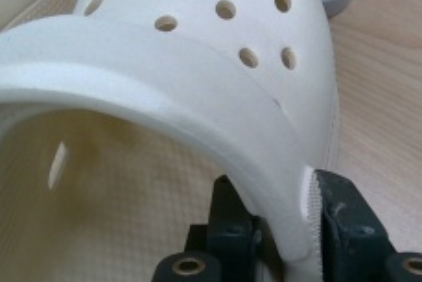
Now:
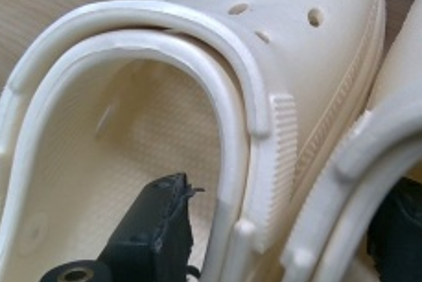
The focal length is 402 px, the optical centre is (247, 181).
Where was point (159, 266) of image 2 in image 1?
on the gripper
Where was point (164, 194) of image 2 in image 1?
on the gripper
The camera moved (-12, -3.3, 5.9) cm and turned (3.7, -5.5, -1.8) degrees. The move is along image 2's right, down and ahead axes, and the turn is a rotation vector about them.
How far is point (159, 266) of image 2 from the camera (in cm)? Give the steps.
In image 1: it moves with the camera, so can't triangulate
Depth by eye: about 7.4 cm
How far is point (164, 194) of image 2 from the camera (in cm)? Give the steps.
In image 1: it moves with the camera, so can't triangulate
Depth by eye: about 9.3 cm
